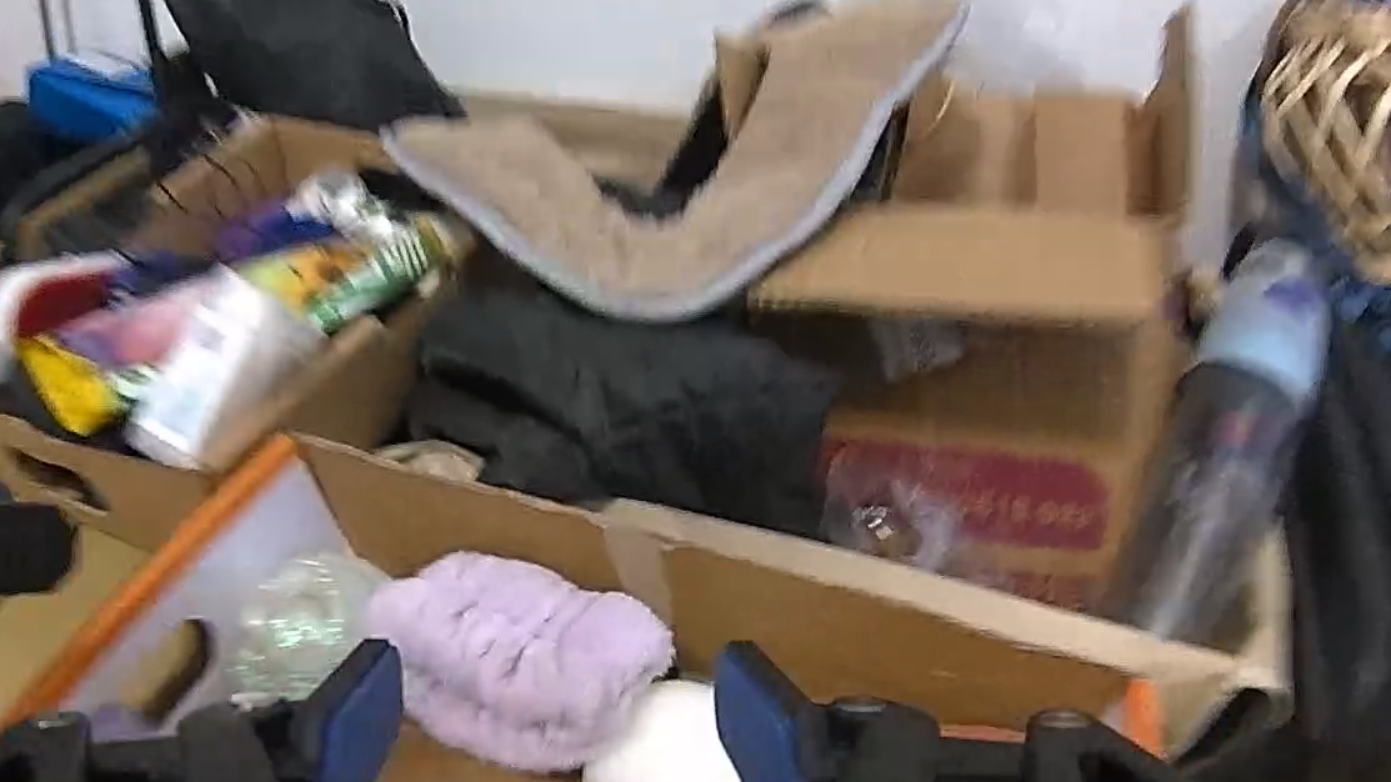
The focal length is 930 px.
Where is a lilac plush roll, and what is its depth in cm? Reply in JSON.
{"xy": [528, 671], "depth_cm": 28.5}
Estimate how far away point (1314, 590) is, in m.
0.298
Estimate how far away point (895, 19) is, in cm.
49.0
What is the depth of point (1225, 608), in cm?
33.2
